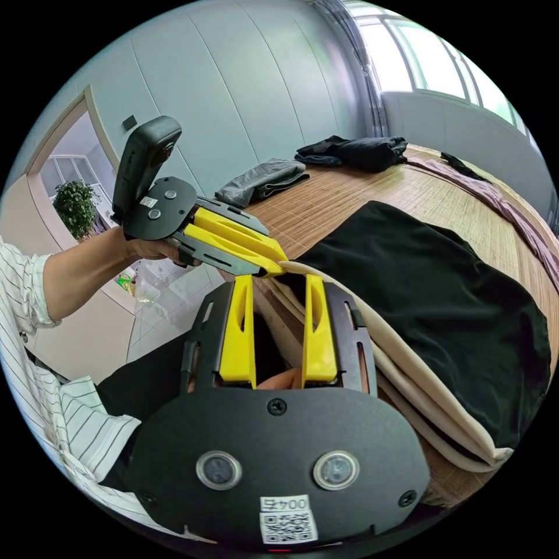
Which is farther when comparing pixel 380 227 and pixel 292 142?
pixel 292 142

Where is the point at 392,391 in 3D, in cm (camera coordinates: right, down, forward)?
(11.1, 10.6, 11.4)

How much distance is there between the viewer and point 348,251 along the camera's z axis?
0.789ft

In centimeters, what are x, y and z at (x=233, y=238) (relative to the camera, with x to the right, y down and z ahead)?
(-4.6, -4.5, 15.8)

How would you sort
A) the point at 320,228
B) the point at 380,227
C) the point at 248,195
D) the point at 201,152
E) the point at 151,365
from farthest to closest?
the point at 201,152, the point at 248,195, the point at 320,228, the point at 380,227, the point at 151,365

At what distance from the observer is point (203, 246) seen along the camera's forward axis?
0.135 meters

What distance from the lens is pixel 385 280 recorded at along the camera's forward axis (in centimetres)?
19.7

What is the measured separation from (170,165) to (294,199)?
3.832 ft

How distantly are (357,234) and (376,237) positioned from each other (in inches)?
1.36

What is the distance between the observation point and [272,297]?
0.255 m

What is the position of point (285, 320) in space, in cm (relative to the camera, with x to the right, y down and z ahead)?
(0.9, 5.4, 22.5)

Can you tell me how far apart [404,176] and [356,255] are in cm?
53.1

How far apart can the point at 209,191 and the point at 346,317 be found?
1521mm

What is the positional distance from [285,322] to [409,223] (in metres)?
0.287

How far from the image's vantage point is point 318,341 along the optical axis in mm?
71

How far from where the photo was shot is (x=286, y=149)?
4.242 ft

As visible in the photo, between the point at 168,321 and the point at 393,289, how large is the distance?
5.245 ft

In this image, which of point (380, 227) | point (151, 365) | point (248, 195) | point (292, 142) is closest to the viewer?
point (151, 365)

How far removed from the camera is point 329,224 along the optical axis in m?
0.337

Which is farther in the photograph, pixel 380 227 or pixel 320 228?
pixel 320 228

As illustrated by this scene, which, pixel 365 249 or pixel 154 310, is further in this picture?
pixel 154 310

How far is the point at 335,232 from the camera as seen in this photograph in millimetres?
276

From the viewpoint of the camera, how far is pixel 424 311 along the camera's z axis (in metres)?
0.153
